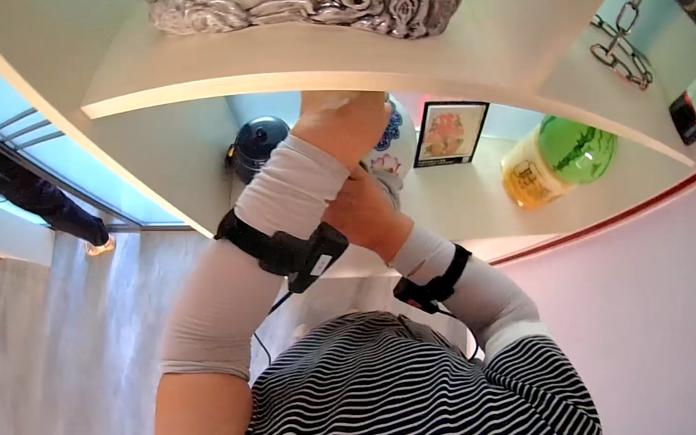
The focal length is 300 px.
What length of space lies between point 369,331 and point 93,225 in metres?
1.56

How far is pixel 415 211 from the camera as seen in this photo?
60.2 cm

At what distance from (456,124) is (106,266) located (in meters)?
1.83

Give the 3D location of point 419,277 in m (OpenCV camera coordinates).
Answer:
(0.093, 0.075, 0.369)

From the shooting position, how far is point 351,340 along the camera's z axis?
0.35 m

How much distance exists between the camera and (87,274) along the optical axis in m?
1.27

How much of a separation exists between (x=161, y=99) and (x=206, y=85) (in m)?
0.04

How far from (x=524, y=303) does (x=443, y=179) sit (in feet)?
1.11

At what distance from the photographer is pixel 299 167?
0.22 meters

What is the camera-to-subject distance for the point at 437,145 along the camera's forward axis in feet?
1.83

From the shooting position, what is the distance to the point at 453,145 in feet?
1.85

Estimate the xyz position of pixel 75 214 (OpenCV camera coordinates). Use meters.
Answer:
(-1.333, -0.015, 1.004)

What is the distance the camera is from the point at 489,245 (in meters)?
0.65

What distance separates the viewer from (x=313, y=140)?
228mm

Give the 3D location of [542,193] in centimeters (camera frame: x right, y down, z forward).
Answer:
(39.6, -4.8, 50.9)

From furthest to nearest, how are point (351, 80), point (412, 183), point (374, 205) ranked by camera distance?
1. point (412, 183)
2. point (374, 205)
3. point (351, 80)

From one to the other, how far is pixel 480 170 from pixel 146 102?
627mm

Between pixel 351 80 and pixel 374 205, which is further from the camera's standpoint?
pixel 374 205

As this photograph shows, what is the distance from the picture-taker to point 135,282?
3.989ft

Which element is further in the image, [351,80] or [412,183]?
[412,183]

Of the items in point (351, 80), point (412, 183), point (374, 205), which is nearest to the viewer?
point (351, 80)

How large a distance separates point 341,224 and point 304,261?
0.346 ft
